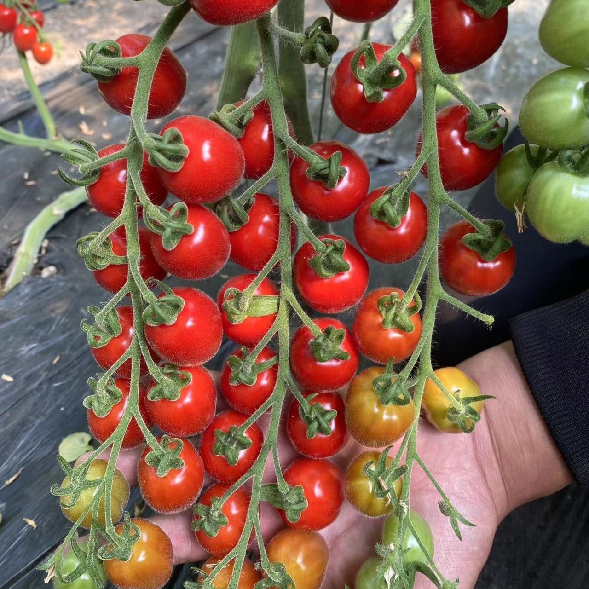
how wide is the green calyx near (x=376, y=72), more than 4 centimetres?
no
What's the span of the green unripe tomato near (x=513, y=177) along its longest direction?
~2.4 centimetres
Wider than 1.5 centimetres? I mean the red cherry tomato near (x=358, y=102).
yes
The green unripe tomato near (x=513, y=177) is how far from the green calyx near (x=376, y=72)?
~7.3 centimetres
